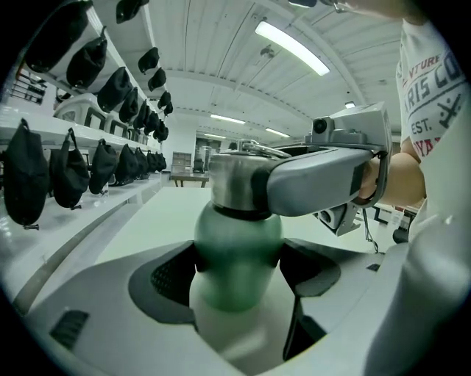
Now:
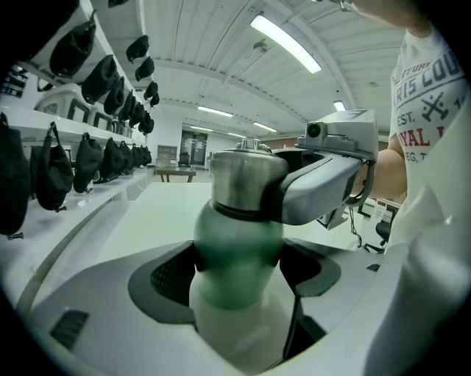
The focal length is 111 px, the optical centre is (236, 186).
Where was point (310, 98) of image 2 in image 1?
[321, 101]
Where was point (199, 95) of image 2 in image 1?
[212, 103]
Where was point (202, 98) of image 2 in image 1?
[215, 106]
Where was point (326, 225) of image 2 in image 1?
[334, 229]
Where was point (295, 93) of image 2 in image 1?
[306, 97]
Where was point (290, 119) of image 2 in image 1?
[302, 123]
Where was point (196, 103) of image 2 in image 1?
[209, 112]
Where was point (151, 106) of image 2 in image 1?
[166, 114]
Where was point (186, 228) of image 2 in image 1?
[191, 231]
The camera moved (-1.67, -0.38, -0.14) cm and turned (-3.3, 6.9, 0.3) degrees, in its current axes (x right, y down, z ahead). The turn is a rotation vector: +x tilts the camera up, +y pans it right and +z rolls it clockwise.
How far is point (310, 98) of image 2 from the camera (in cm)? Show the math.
In image 1: (321, 101)
Lens distortion: too large to triangulate
Depth ~ 212.2 cm
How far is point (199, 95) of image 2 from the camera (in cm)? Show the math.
In image 1: (212, 103)
Lens distortion: too large to triangulate
Depth ~ 282.7 cm
